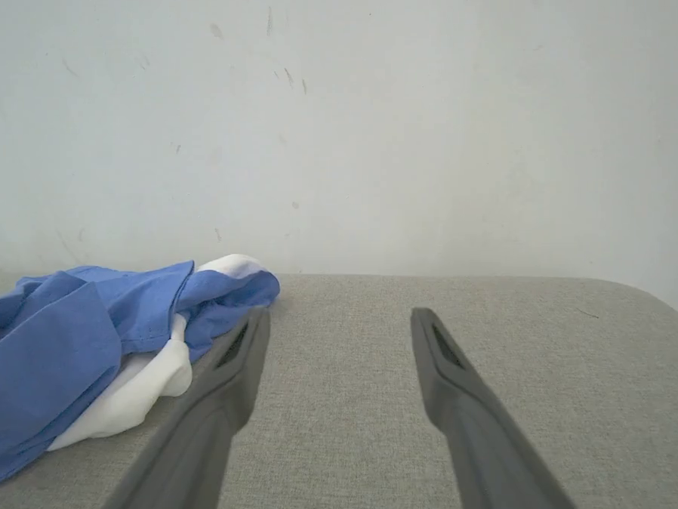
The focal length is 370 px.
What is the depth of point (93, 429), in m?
0.232
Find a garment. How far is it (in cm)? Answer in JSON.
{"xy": [47, 368], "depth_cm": 20.7}
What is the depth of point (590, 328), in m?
0.344
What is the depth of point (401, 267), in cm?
57.8
